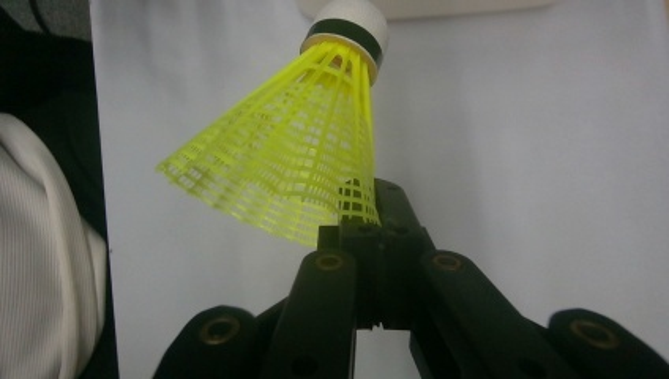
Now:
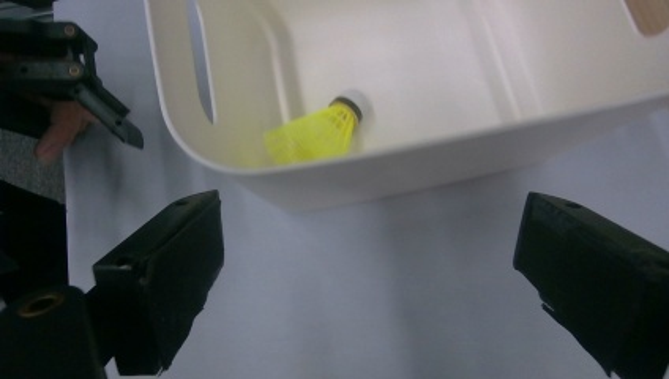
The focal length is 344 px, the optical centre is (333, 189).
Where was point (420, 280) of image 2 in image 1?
[430, 102]
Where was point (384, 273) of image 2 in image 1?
[398, 94]
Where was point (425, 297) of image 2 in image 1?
[432, 117]
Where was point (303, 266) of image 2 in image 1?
hidden
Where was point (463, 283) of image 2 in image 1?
[466, 109]
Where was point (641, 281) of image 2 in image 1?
on the gripper
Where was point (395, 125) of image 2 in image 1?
out of view
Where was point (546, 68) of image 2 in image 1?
out of view
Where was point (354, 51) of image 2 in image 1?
out of view
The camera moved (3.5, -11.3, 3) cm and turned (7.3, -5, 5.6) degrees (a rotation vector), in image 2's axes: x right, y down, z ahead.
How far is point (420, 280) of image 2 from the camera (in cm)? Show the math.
In image 1: (430, 102)
Lens distortion: small
With the camera's turn undone = (430, 102) rotated by (-7.3, 5, -5.6) degrees = (453, 135)
Shift in y = 135 - 280 = -145 px
Pixels from centre = 135 - 189 = -54 px
Depth = (focal length * move down - pixels from centre * move ahead) / shift = (344 * (-11.3) - (-54) * 3) / (-145) = (-3887.2 - (-162)) / (-145) = -3725.2 / (-145) = 25.7 cm
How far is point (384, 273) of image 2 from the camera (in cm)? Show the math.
In image 1: (398, 94)
Lens distortion: small
With the camera's turn undone = (398, 94) rotated by (-7.3, 5, -5.6) degrees = (420, 131)
Shift in y = 131 - 273 = -142 px
Pixels from centre = 131 - 189 = -58 px
Depth = (focal length * move down - pixels from centre * move ahead) / shift = (344 * (-11.3) - (-58) * 3) / (-142) = (-3887.2 - (-174)) / (-142) = -3713.2 / (-142) = 26.1 cm
